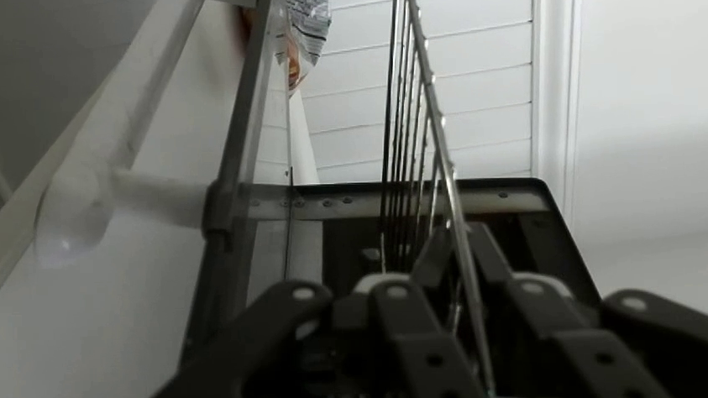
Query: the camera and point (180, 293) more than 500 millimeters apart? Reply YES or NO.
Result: NO
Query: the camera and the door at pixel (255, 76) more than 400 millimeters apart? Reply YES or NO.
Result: NO
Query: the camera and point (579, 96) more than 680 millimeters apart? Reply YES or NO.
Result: YES
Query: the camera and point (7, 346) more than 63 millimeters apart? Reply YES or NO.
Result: YES
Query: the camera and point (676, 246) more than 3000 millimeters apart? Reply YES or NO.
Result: NO
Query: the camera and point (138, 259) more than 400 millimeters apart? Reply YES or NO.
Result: NO
